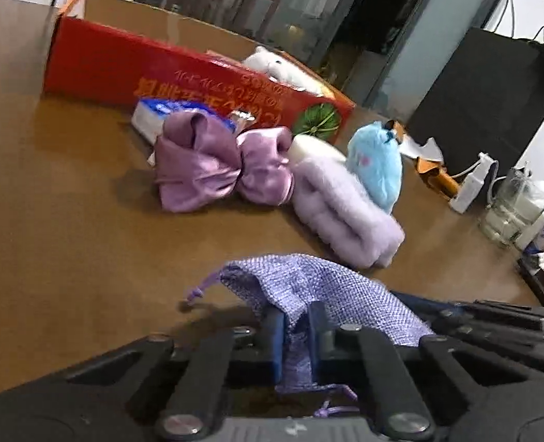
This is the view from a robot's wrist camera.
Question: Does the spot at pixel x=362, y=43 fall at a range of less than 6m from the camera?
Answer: yes

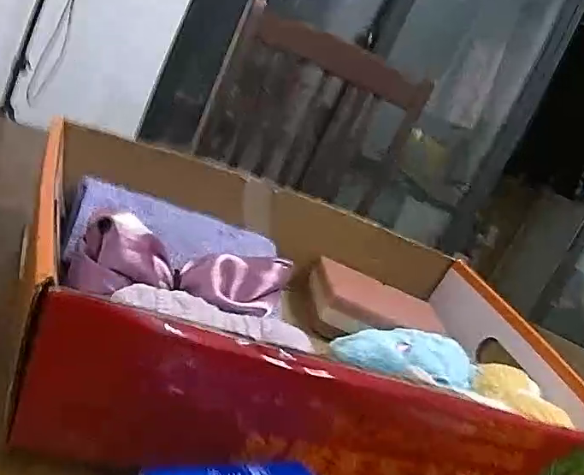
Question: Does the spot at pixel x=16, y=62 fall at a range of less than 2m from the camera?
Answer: yes

